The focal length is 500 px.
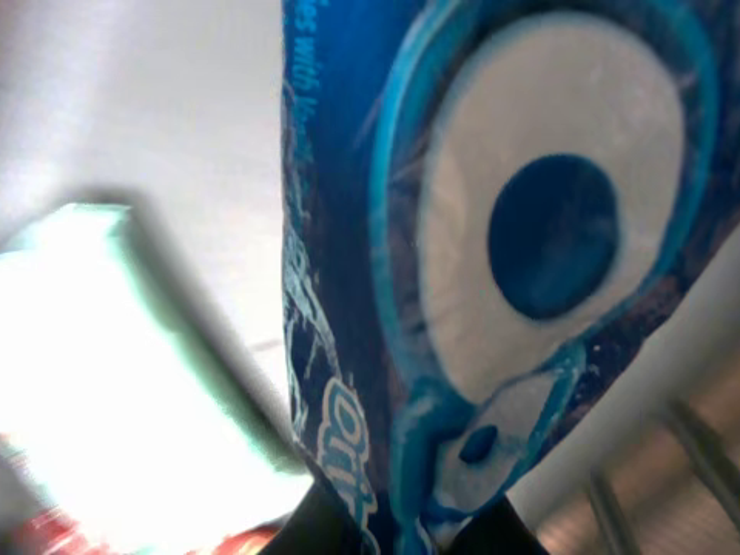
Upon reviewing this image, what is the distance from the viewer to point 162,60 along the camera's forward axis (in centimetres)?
15.4

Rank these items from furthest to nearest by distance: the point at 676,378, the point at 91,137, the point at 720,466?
the point at 91,137, the point at 676,378, the point at 720,466

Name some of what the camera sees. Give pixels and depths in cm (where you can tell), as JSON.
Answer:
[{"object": "pale box", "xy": [102, 370], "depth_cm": 17.2}, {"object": "blue packet", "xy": [517, 232]}]

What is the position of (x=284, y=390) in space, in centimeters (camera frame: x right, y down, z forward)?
(-3.1, 4.2, 18.8)

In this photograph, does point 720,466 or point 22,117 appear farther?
point 22,117

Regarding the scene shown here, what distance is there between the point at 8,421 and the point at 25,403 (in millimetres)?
11

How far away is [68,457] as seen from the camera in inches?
7.21

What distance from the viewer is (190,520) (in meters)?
0.19

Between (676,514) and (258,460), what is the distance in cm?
13.4

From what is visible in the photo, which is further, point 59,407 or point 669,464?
point 59,407

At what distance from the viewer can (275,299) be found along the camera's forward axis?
0.18 metres

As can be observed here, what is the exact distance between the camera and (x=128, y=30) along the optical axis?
15.3cm

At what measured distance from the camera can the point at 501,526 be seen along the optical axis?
0.06 meters

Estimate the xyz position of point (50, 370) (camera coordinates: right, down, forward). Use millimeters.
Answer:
(-107, 31, 173)

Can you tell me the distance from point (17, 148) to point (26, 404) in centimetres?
8.7

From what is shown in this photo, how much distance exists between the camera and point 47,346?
170 millimetres

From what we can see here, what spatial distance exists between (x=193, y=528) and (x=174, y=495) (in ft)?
0.06

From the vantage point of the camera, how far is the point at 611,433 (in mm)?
158
